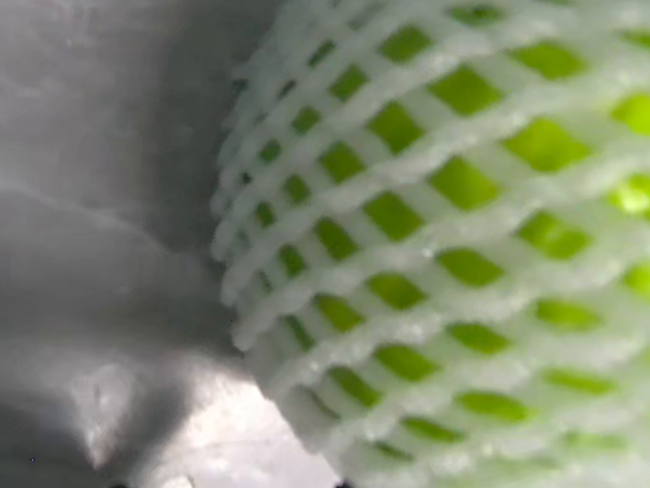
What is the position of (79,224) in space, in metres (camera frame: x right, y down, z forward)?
(-0.042, -0.003, 0.100)

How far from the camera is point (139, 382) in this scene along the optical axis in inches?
4.33

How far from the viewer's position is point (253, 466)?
127mm

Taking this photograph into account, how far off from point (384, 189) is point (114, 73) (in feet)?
0.17

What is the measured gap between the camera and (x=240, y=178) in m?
0.10

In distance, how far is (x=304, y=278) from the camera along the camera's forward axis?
0.09 metres

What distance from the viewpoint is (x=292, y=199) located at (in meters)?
0.09

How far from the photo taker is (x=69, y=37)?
0.311ft

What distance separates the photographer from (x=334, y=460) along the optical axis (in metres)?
0.09

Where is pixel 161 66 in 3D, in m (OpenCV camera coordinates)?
(-0.030, -0.030, 0.105)

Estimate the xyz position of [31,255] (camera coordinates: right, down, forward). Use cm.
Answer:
(-4.8, 0.2, 9.6)

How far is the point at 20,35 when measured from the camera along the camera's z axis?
3.56 inches

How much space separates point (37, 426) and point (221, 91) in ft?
0.21

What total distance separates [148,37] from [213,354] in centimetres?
5.7

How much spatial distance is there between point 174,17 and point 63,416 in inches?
2.66

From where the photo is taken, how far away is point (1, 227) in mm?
93

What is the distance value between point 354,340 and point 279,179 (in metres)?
0.03
